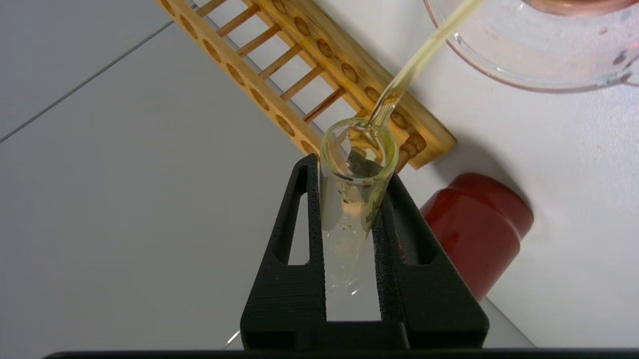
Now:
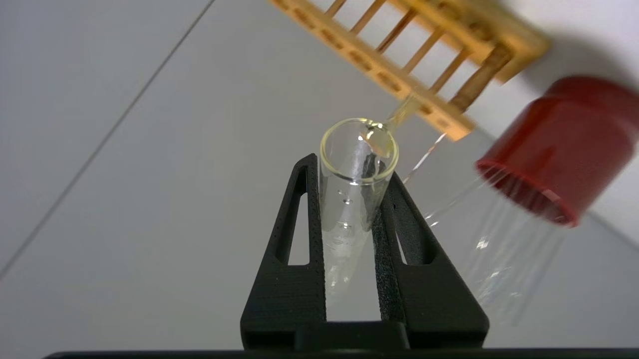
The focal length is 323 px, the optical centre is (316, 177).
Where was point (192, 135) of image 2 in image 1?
[92, 171]
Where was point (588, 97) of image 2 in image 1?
[484, 194]
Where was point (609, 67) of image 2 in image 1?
[499, 171]
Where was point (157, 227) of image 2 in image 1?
[14, 276]
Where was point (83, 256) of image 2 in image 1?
out of view
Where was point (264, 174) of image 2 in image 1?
[170, 226]
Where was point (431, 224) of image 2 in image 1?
[342, 298]
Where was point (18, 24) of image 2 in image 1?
out of view
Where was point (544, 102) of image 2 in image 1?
[448, 193]
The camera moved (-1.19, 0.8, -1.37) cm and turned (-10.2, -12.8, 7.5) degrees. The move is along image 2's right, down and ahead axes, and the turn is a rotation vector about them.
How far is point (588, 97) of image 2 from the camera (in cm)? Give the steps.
Match in image 1: (484, 194)
Lens distortion: small
Without the rotation = (484, 194) rotated by (10.2, 12.8, -7.5) degrees = (590, 103)
Shift in y = 103 - 97 = 6 px, too small to triangulate
Depth ≈ 22.0 cm
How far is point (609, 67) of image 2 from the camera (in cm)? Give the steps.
Match in image 1: (499, 171)
Lens distortion: small
Without the rotation = (499, 171) rotated by (10.2, 12.8, -7.5) degrees = (611, 72)
Shift in y = 72 - 67 = 5 px, too small to triangulate
Depth ≈ 21.1 cm
